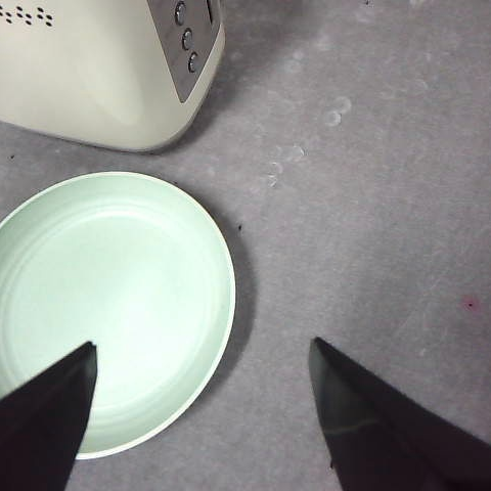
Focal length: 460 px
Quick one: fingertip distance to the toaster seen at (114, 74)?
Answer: 220 millimeters
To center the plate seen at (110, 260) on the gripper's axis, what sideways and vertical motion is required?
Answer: left: 70 millimeters; down: 66 millimeters
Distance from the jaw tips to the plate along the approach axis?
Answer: 218 millimeters
